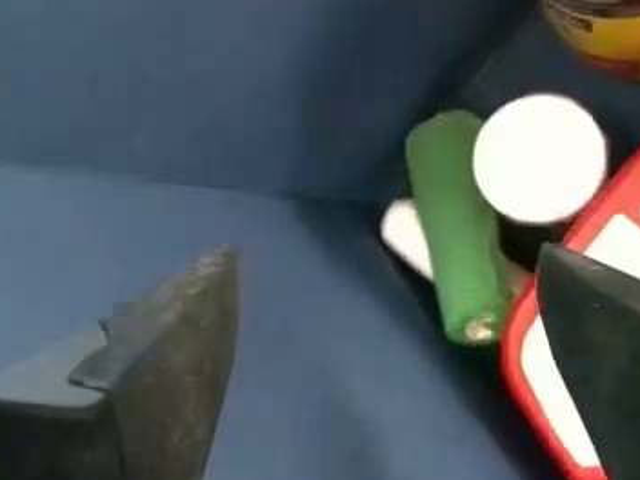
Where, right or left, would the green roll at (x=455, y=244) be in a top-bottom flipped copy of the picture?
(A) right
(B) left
(A)
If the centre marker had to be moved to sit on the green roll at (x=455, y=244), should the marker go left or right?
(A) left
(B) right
(B)
